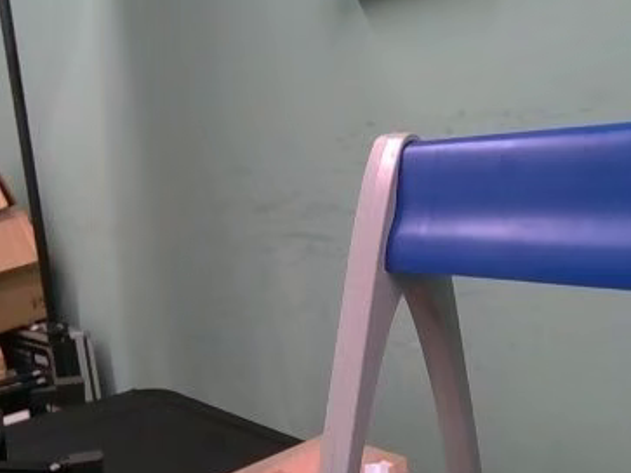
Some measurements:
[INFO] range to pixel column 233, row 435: 0.676 metres
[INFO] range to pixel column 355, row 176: 0.940 metres
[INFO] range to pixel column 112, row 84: 1.439 metres
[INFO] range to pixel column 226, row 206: 1.188 metres
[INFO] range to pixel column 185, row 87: 1.232 metres
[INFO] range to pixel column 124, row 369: 1.639 metres
